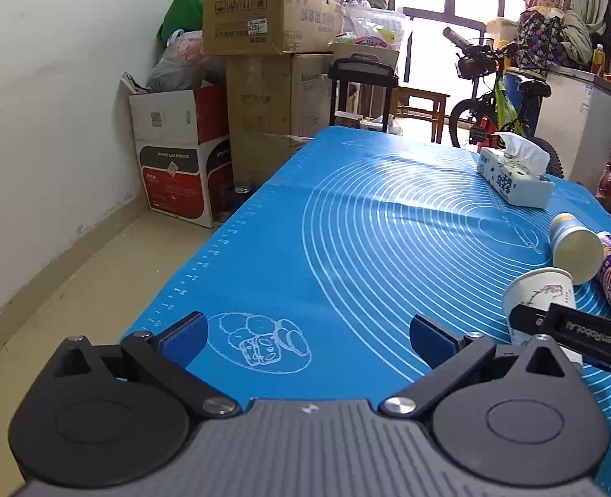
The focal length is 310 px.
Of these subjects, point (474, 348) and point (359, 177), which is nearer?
point (474, 348)

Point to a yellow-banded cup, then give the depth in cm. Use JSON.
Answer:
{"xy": [574, 244], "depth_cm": 24.3}

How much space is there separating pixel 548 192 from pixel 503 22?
2.433 meters

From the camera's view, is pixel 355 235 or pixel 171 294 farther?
pixel 355 235

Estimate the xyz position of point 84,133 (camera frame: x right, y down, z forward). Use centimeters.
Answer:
(-77.6, -39.6, 81.7)

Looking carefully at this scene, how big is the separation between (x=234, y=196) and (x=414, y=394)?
115.2cm

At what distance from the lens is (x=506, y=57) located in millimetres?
1091

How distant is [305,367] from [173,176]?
1052mm

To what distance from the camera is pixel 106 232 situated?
41.09 inches

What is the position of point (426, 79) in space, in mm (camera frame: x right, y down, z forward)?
(1188, -1656, 2544)

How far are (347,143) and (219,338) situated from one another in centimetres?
47.6

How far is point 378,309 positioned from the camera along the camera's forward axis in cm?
24.6

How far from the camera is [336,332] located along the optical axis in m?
0.227

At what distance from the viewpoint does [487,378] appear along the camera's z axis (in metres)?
0.082

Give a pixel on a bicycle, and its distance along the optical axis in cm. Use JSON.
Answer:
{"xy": [495, 104], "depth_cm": 119.6}

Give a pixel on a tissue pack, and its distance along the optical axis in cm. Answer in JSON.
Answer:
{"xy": [516, 174], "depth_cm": 38.3}

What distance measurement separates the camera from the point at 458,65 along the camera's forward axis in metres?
1.209

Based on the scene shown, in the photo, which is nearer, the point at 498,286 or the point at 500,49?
the point at 498,286

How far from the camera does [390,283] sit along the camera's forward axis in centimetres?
27.1

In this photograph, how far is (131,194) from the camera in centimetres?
113.4
